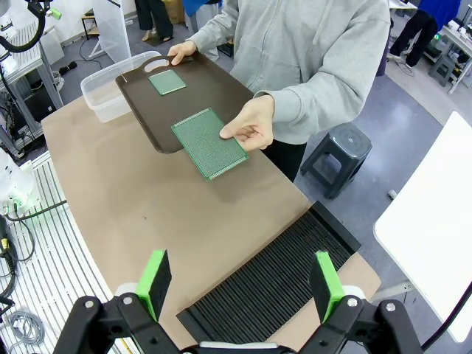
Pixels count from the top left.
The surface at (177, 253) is 0 millimetres above the tabletop.
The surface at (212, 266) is 0 millimetres above the tabletop.
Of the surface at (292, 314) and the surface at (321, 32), the surface at (321, 32) is higher.
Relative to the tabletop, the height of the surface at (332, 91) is 315 millimetres.
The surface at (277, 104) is 320 millimetres above the tabletop.
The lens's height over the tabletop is 667 millimetres.
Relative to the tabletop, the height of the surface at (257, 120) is 299 millimetres.
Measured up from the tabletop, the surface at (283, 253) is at 20 millimetres.
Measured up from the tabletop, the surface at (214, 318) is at 20 millimetres.
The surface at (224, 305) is 19 millimetres above the tabletop.
